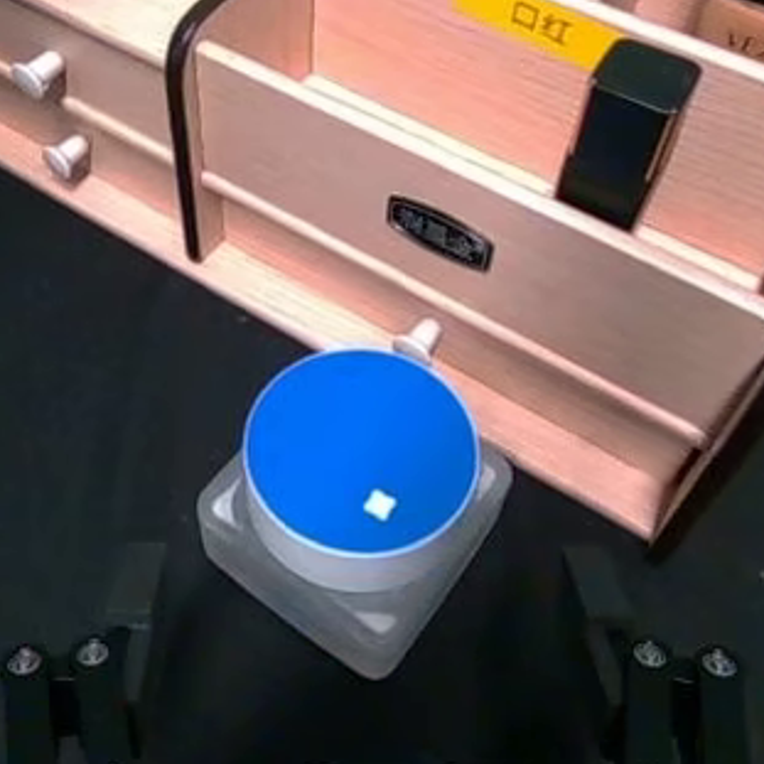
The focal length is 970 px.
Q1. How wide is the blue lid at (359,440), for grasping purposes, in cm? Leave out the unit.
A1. 5.2

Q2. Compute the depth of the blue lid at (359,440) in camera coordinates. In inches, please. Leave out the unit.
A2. 8.7

